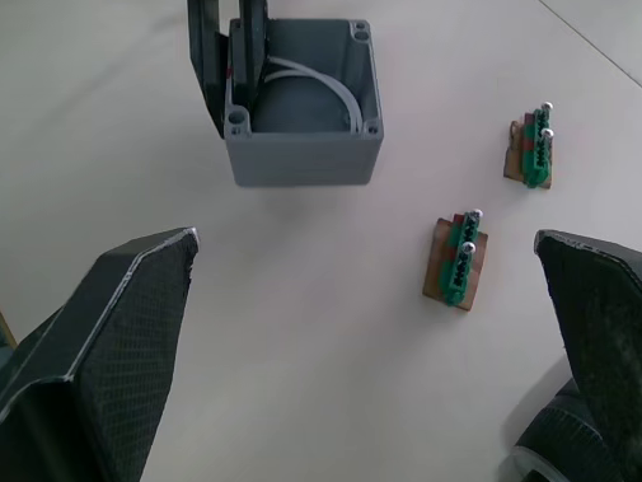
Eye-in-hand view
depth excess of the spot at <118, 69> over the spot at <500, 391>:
3 in.
